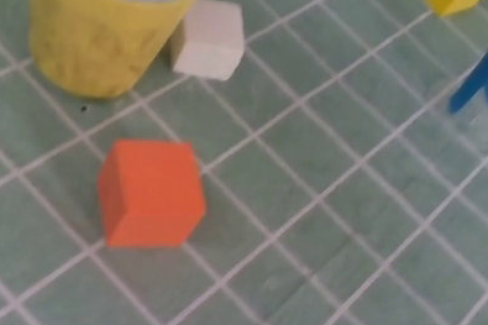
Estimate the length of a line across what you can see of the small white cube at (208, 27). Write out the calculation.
True size ≈ 4.1 cm
Edge pixels: (200, 76), (214, 0)
Size in pixels = √((214 - 200)² + (76 - 0)²) = 77 px
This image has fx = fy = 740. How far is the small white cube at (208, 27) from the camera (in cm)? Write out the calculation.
Distance from the camera = focal length × true size / size in pixels = 740 × 4.1 / 77 = 39.4 cm
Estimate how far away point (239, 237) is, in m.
0.362
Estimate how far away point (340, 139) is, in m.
0.423
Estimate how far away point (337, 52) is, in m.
0.461
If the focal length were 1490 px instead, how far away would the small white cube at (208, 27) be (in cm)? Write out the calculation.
Distance from the camera = focal length × true size / size in pixels = 1490 × 4.1 / 77 = 79.3 cm
